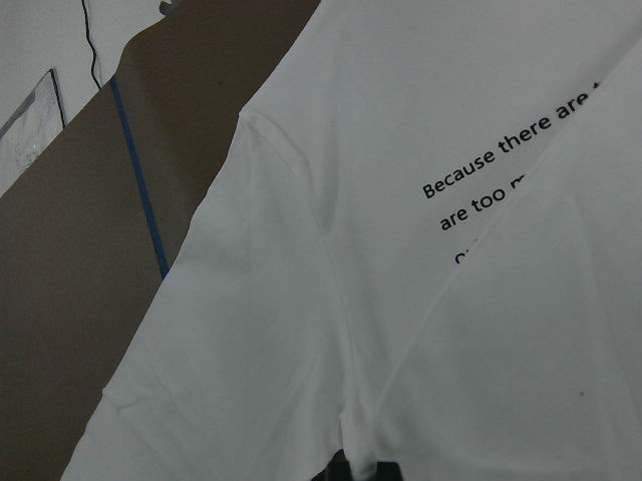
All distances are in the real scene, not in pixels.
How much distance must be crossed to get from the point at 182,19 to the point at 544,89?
343 mm

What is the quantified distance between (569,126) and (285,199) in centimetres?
18.9

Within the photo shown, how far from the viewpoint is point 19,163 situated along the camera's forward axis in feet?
2.587

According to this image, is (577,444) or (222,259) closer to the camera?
(577,444)

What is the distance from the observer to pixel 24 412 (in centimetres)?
48.1

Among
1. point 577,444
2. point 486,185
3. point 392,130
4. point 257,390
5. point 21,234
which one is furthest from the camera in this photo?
point 21,234

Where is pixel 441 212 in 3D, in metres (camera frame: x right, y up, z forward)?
(0.072, 0.016, 0.281)

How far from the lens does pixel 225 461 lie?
33.6 centimetres

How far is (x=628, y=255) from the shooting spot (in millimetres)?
227

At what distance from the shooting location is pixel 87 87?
2.342 feet

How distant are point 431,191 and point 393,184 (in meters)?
0.027

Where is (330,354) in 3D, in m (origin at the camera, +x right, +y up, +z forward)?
(0.005, -0.076, 0.305)

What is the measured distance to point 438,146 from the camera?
0.946 ft

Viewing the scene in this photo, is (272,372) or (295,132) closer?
(272,372)

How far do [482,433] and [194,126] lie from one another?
1.084ft

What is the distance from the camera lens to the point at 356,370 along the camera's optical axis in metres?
0.293

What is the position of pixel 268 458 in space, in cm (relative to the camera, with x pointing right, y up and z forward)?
(-3.7, -15.0, 31.7)

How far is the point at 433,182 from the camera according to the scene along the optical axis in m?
0.287

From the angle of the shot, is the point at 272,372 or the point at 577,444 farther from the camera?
the point at 272,372

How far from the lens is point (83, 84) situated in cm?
72.3

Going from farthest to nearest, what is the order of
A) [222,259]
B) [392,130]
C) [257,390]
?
[222,259] → [257,390] → [392,130]

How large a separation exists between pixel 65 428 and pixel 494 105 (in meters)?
0.463

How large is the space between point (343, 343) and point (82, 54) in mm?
693
